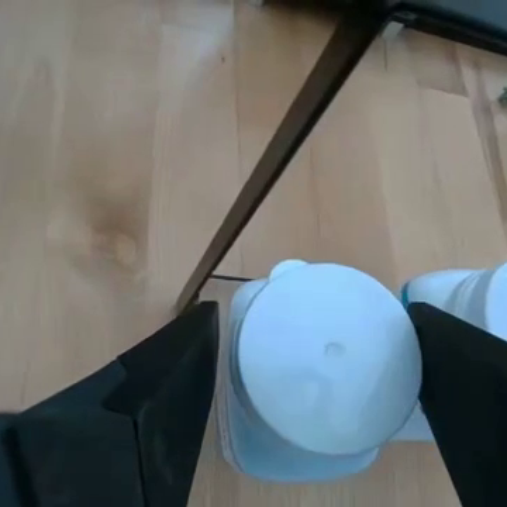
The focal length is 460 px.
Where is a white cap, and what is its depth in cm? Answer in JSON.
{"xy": [328, 352], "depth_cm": 9.4}
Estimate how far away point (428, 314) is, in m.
0.098
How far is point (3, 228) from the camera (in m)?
0.206
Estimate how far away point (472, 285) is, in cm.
11.8
